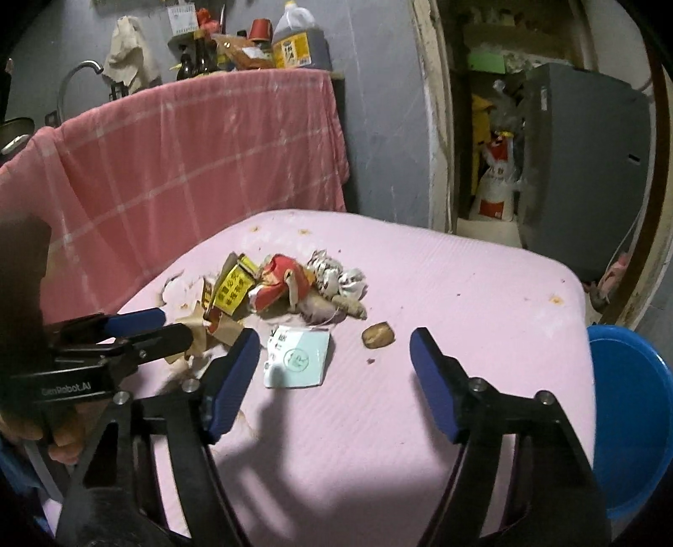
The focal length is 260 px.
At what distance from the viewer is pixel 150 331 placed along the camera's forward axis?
0.126 m

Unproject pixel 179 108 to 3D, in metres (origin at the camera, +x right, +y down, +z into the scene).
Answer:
(-0.208, -0.217, 0.259)

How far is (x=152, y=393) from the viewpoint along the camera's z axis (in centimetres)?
13.5

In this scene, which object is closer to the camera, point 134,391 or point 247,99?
point 134,391

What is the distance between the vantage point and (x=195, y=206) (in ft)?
1.112

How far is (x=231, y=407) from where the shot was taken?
0.245ft

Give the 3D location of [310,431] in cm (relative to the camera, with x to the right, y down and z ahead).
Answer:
(-1.1, 8.4, 11.3)

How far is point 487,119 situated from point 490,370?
4.874ft

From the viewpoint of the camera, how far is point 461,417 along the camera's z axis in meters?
0.061

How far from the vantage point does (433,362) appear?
87 millimetres

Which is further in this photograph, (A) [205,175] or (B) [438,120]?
(B) [438,120]

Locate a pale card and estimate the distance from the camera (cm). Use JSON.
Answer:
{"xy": [299, 358], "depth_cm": 14.4}

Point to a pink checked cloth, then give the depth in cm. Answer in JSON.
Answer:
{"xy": [189, 168], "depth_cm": 30.9}

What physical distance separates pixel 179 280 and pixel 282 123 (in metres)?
0.332

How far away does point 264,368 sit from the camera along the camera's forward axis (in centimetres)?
14.1

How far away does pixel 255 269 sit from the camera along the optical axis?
0.195 meters

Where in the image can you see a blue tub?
(631, 421)

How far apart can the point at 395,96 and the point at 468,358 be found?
0.588 m

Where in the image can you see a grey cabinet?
(589, 160)

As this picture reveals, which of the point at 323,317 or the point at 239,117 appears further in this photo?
the point at 239,117

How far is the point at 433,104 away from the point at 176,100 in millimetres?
516
